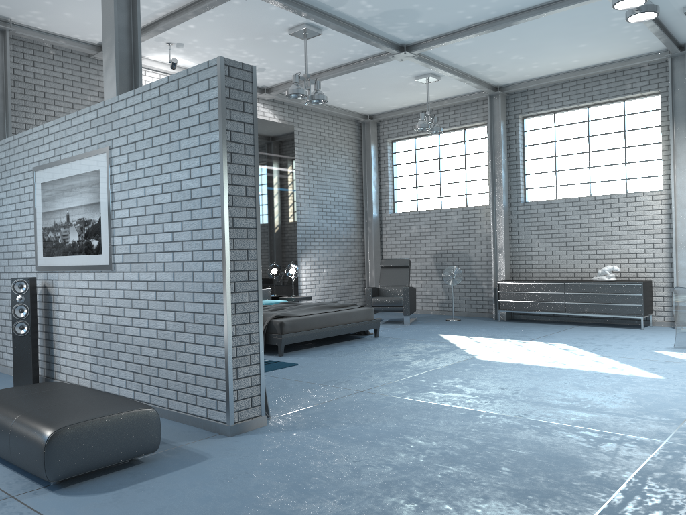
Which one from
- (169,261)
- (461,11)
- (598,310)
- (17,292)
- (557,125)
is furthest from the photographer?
(557,125)

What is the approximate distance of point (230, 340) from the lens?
392 cm

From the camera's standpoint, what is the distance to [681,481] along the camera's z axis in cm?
296

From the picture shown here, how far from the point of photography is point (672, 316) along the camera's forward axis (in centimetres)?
873

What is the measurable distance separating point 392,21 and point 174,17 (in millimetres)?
2576

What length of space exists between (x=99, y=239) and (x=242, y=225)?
65.4 inches

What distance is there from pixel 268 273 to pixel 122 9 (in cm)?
557

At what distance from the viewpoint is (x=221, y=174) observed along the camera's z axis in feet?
12.8

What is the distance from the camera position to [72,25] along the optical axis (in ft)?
23.3

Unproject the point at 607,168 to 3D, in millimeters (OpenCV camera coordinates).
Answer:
(4222, -1414, 9466)

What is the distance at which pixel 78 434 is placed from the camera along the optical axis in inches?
122

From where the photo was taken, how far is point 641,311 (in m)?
8.52

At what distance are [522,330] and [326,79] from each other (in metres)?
4.80

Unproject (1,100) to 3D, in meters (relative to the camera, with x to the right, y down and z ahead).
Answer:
(-3.94, -1.81, 6.84)

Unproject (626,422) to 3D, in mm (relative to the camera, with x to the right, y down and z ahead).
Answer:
(1904, 1106, 3996)

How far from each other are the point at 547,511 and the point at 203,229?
2.68 meters

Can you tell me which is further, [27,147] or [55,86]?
[55,86]

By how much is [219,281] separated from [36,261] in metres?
2.84

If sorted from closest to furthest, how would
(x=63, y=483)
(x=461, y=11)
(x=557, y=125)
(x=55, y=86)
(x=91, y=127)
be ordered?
(x=63, y=483) → (x=91, y=127) → (x=461, y=11) → (x=55, y=86) → (x=557, y=125)

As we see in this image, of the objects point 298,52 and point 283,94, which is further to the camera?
point 283,94

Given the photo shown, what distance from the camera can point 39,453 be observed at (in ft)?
9.88

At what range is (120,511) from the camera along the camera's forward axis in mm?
2781

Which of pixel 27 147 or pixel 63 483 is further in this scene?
pixel 27 147
